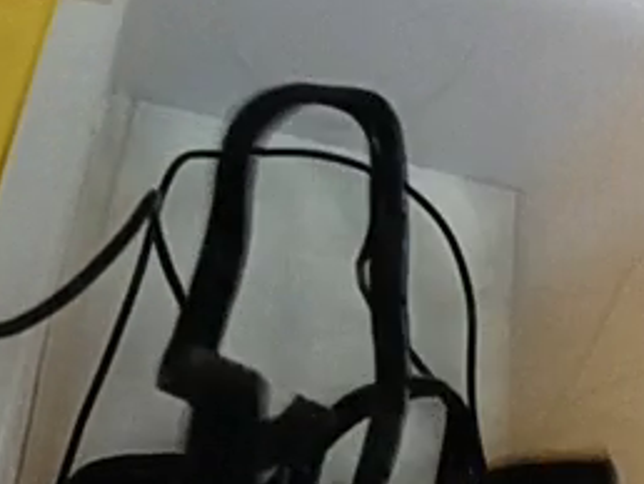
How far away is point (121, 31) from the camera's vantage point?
0.120 m

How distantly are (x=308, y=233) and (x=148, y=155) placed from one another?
41 millimetres

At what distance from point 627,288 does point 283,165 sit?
8.5 cm

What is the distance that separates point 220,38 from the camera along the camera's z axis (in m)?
0.163

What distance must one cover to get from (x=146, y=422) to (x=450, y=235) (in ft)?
0.272

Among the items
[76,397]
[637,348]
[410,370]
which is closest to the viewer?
[637,348]

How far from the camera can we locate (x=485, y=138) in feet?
0.615

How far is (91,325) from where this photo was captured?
177 millimetres

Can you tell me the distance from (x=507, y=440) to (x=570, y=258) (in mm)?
44

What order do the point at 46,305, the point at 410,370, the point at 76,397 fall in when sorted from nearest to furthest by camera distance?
the point at 46,305, the point at 76,397, the point at 410,370

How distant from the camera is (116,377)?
0.176 metres

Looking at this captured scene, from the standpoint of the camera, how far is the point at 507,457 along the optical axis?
7.41 inches

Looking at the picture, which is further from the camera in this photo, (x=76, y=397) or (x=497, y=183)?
(x=497, y=183)

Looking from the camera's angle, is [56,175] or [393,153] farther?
[393,153]

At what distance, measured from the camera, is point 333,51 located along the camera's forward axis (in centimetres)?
16.3

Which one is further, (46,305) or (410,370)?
(410,370)

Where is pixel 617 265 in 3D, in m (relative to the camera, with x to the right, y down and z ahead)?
(0.057, 0.005, 0.161)

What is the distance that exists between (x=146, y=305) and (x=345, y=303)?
0.045 m

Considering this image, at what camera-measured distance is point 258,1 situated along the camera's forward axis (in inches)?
5.99

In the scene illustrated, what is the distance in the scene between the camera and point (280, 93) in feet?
0.591

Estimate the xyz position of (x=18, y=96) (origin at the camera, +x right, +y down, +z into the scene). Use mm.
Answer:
(-41, -20, 111)

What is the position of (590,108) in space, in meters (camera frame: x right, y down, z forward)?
(0.054, -0.026, 0.167)
